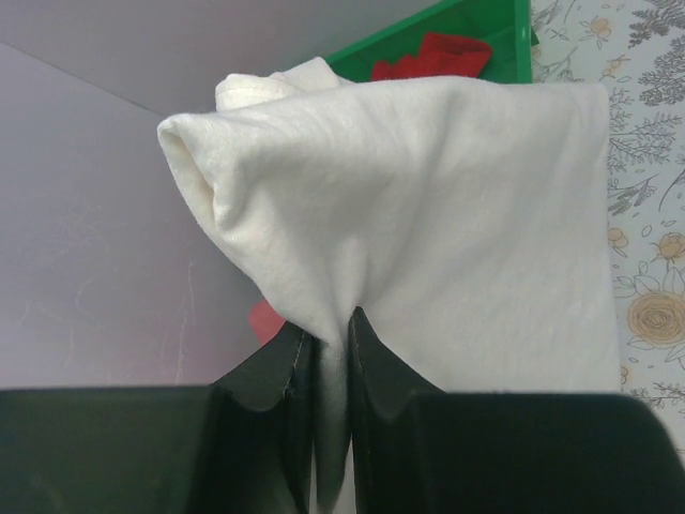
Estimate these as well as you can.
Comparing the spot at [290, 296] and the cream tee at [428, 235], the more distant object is the cream tee at [428, 235].
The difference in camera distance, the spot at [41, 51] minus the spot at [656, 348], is 133 millimeters.
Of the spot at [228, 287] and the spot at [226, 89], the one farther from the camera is the spot at [228, 287].
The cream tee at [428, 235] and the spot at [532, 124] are 65 millimeters apart.
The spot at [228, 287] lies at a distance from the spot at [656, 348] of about 449 millimeters.
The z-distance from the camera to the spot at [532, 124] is 171 millimeters.
